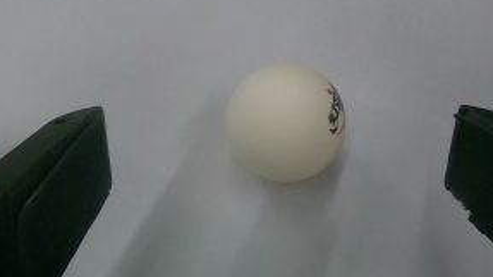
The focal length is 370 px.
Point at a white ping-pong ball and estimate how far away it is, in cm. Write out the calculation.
Location: (286, 123)
Endpoints: (227, 123), (344, 123)
Span in pixels = 344 − 227 = 117 px
Physical span ≈ 3.6 cm
Depth = focal length × physical span / span in pixels = 370 × 3.6 / 117 = 11.4 cm
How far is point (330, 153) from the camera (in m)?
0.115
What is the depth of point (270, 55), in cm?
17.6
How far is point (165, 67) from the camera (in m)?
0.167
